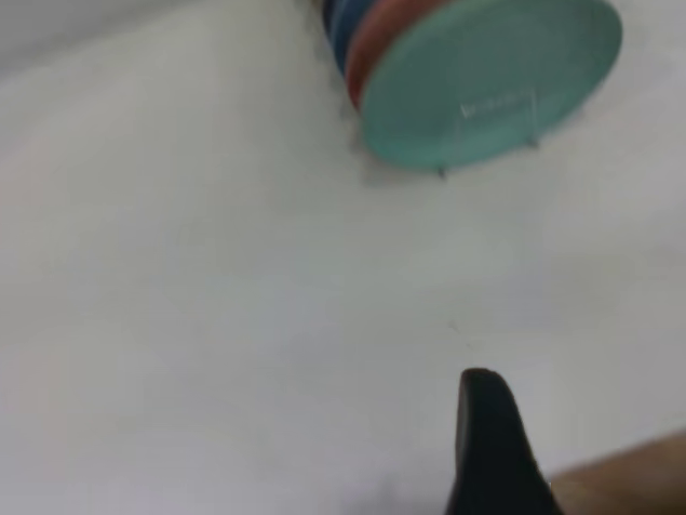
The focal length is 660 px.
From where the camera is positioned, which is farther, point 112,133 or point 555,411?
point 112,133

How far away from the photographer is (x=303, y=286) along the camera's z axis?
573 mm

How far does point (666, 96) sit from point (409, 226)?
246mm

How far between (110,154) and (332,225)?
22.9cm

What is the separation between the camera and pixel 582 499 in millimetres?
493

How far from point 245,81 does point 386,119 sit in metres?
0.19

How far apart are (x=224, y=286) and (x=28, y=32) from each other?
1.086ft

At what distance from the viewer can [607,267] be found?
539 millimetres

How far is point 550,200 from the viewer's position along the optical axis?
1.844 feet

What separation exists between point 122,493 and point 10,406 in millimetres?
131

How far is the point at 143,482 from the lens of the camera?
543 millimetres

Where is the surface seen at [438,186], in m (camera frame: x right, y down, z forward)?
(0.084, -0.062, 0.581)

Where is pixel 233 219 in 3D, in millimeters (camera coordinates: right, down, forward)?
(-99, -35, 601)

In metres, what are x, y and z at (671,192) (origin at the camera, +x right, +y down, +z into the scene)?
(0.271, -0.054, 0.549)

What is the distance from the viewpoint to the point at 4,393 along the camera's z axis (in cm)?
58.4

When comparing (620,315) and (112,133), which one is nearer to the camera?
(620,315)

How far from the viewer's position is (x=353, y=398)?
538 mm

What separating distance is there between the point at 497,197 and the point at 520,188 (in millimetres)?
21

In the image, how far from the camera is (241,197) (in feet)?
1.99

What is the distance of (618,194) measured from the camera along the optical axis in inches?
21.84
